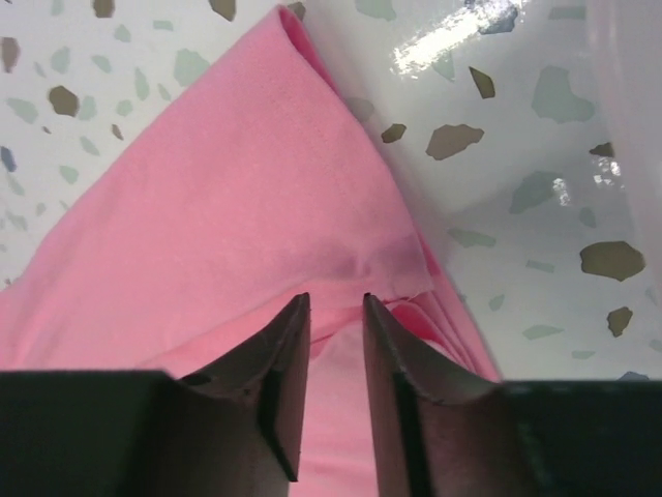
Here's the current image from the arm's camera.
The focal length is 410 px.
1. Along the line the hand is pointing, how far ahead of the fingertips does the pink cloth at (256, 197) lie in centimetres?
It's 5.6 cm.
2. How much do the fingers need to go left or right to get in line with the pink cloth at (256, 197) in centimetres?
From here, 3.6 cm to the left.
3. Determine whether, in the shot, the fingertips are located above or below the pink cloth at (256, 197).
In the shot, the fingertips are below the pink cloth at (256, 197).
